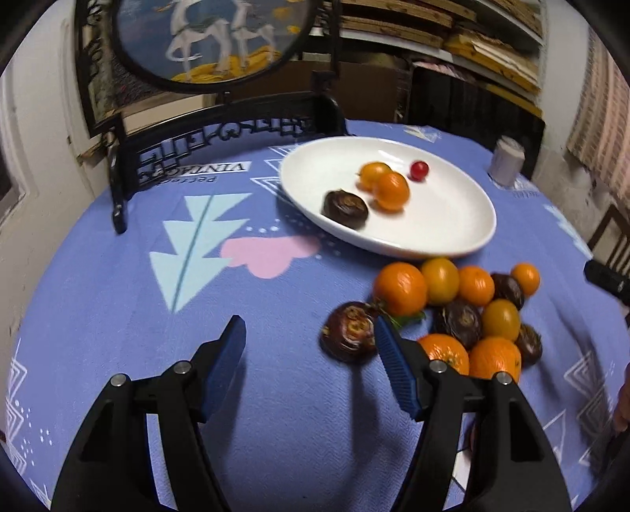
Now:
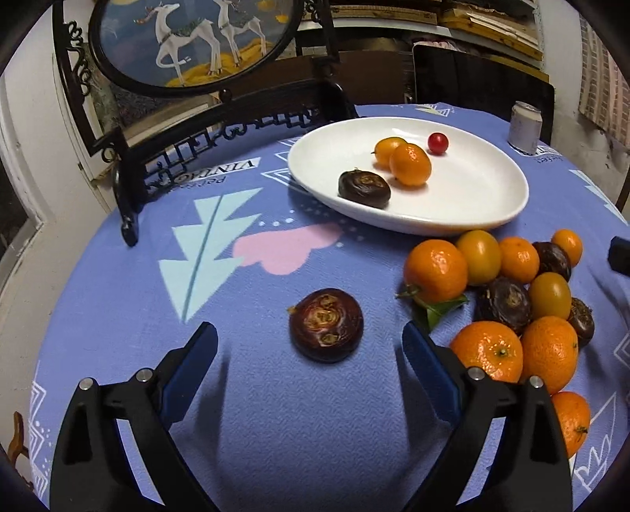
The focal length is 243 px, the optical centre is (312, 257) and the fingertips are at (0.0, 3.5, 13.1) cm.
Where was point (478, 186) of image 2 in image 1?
[450, 216]
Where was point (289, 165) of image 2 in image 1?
[279, 176]
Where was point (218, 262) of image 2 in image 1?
[206, 260]
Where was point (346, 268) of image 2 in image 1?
[323, 278]
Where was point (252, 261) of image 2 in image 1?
[239, 263]
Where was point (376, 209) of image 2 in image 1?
[353, 230]
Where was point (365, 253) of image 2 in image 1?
[340, 267]
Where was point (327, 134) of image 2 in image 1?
[317, 149]
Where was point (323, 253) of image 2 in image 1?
[303, 262]
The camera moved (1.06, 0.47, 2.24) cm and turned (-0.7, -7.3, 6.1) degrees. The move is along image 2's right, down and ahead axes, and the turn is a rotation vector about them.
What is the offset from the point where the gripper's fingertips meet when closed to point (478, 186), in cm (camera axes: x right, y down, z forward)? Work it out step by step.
In image 1: (450, 216)
Lens distortion: too large to triangulate
Depth by eye ≈ 20.8 cm
Right of the camera ≈ 17.9 cm
Down from the camera ≈ -7.7 cm
From the fingertips = (right, down, depth) − fingertips = (17.9, -7.7, 20.8) − (0.0, 3.5, 13.1) = (17.9, -11.2, 7.7) cm
Between the fingers? no
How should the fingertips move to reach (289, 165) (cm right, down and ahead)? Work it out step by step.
In image 1: (279, 176)
Lens distortion: small
Without the rotation = (279, 176) rotated by (0.7, 7.3, -6.1) degrees = (302, 176)
Shift in x = 302 − 289 = 13 px
Pixels from centre = 302 − 312 = -10 px
Depth = (focal length × move right − pixels from centre × move ahead) / shift = (243 × 1.06 − (-10) × 2.24) / 13 = (257.58 − (-22.4)) / 13 = 279.98 / 13 = 21.5 cm
Right of the camera ≈ -2.1 cm
Down from the camera ≈ -8.6 cm
From the fingertips = (right, down, depth) − fingertips = (-2.1, -8.6, 21.5) − (0.0, 3.5, 13.1) = (-2.1, -12.1, 8.4) cm
Between the fingers? no
